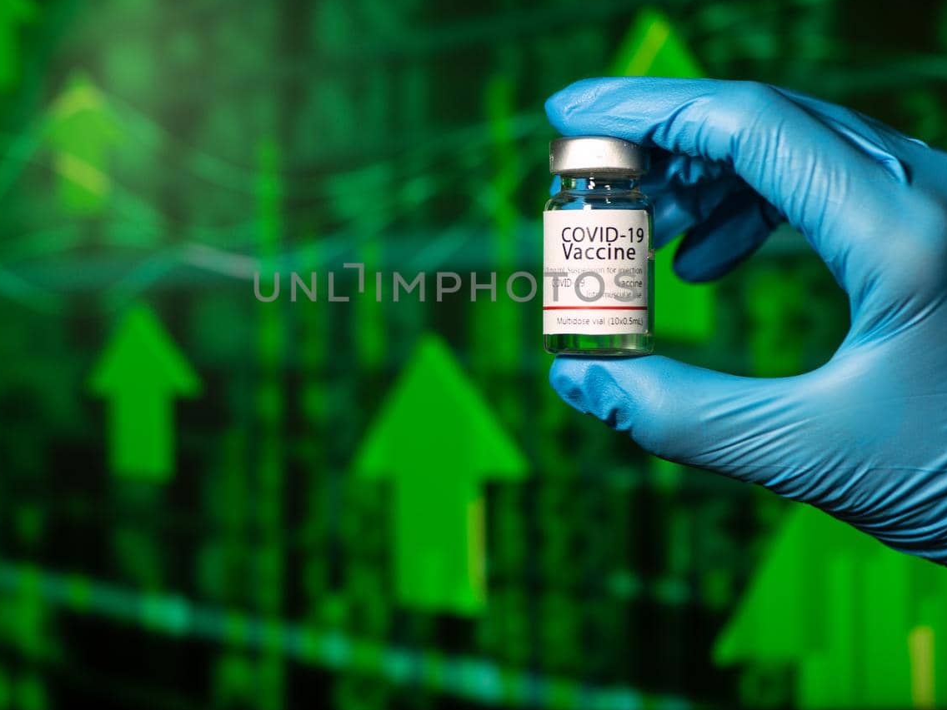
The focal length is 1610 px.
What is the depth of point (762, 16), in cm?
46.0
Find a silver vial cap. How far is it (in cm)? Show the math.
Pixel: (596, 156)
Edge pixels: (549, 155), (647, 157)
Size in the image = √((647 - 549)² + (157 - 155)²) = 98 px
Physical size ≈ 2.0 cm
Depth = focal length × physical size / size in the image = 1610 × 2.0 / 98 = 32.9 cm
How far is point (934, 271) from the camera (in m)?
0.315
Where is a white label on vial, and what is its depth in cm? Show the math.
Pixel: (596, 271)
Edge pixels: (596, 208), (596, 333)
Size in the image = 333 - 208 = 125 px
Physical size ≈ 2.5 cm
Depth = focal length × physical size / size in the image = 1610 × 2.5 / 125 = 32.2 cm
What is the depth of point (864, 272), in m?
0.320
